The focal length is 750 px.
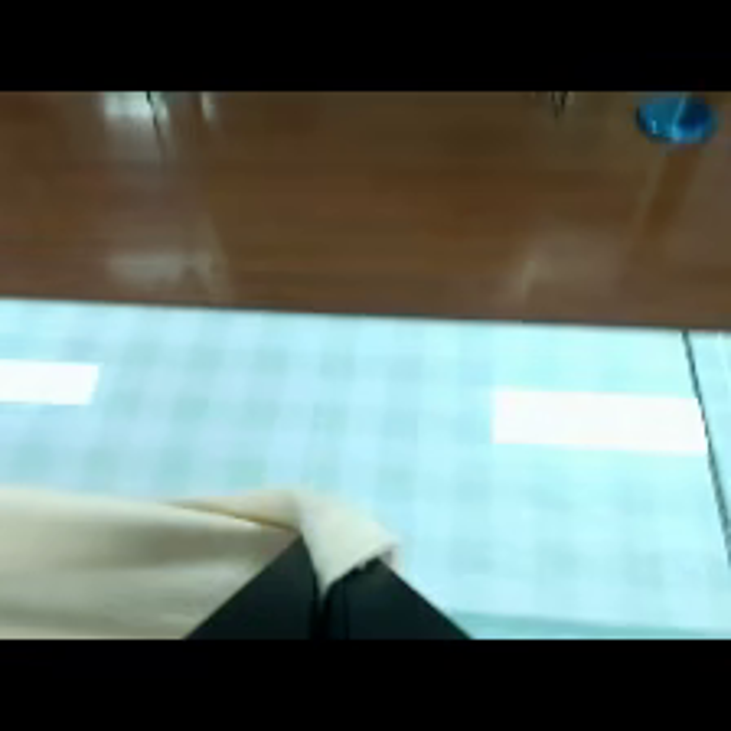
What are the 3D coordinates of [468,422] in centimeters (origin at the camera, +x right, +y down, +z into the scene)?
(16.5, 1.8, 81.6)

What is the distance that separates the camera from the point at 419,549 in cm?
72.9

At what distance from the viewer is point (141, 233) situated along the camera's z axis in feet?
3.410

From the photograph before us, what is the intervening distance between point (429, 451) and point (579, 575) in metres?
0.192

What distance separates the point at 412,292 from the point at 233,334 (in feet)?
0.764

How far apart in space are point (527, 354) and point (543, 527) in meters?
0.224

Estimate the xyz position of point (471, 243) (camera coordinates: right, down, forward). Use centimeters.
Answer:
(20.6, -21.8, 99.9)

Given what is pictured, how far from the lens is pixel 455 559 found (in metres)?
0.722

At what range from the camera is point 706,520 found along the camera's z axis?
2.411 feet

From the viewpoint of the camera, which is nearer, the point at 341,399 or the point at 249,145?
the point at 341,399

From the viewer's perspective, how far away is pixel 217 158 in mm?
1143

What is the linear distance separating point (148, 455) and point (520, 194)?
63.8cm

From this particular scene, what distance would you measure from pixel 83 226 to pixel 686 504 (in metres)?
0.837

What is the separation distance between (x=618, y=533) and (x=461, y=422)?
0.193m

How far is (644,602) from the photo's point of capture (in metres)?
0.689

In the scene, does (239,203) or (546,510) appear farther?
(239,203)

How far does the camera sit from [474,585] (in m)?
0.705

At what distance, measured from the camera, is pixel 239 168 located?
112.5cm

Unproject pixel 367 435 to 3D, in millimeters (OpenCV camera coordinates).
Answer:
(54, 32, 811)

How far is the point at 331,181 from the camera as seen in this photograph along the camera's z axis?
1.096m

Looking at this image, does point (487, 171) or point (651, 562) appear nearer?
point (651, 562)
